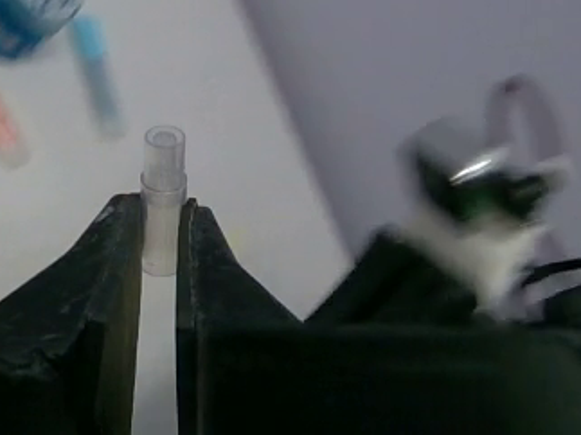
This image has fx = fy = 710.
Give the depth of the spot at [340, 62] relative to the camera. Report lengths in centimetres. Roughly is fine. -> I'd say 83cm.
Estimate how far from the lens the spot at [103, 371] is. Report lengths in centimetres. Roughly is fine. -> 7cm.
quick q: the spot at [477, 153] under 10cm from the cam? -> no
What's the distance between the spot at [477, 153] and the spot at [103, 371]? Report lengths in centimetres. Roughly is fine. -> About 27cm, straight-line.
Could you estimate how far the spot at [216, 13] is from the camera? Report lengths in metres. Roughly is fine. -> 0.80m.
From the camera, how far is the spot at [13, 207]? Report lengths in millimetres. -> 496mm.
